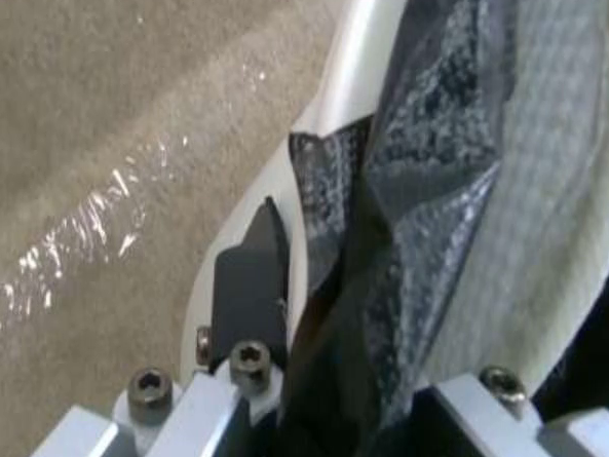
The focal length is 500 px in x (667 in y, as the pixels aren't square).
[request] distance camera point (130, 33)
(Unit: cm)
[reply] 50.6 centimeters
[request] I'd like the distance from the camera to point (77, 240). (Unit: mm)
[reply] 402 millimeters
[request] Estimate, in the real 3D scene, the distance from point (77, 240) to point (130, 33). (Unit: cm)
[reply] 19.1 centimeters
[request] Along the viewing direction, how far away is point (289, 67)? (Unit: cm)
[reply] 62.7 centimeters
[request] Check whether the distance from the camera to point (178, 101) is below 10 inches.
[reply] no
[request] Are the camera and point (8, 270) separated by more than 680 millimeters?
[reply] no
